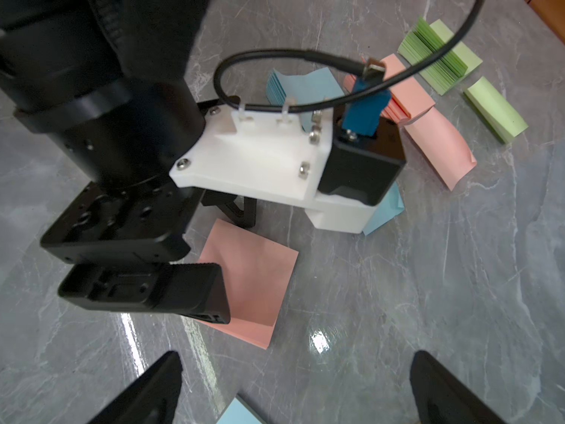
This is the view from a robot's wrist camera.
Question: What's the z-distance of the green page located at (496,108) from the camera?
Answer: 28.7cm

Question: what length is the pink page located at (433,132)
Answer: 7.6cm

Question: How far away from the viewer does the pink page located at (433,132) sit?
Answer: 28.1cm

